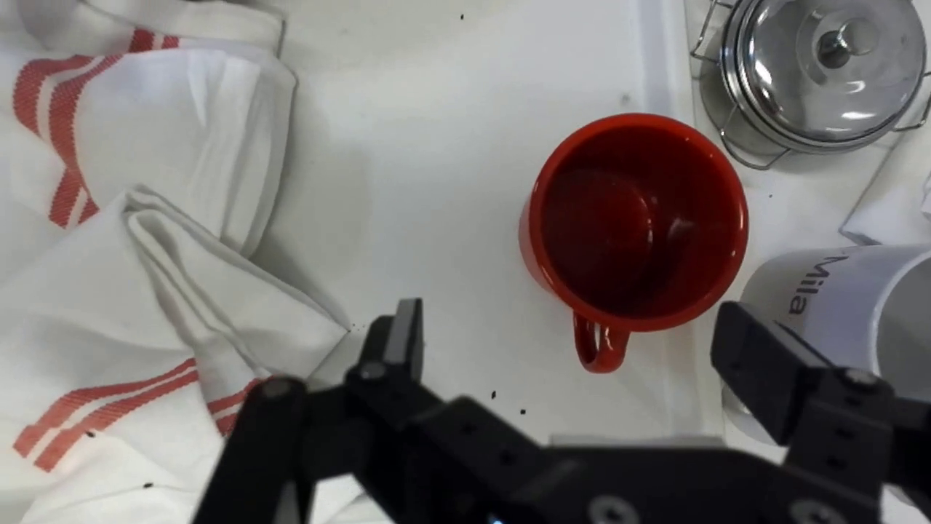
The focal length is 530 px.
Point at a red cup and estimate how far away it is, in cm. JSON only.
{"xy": [636, 225], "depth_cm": 29.2}
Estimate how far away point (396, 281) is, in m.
0.299
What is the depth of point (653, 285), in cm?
27.0
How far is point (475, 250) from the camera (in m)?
0.298
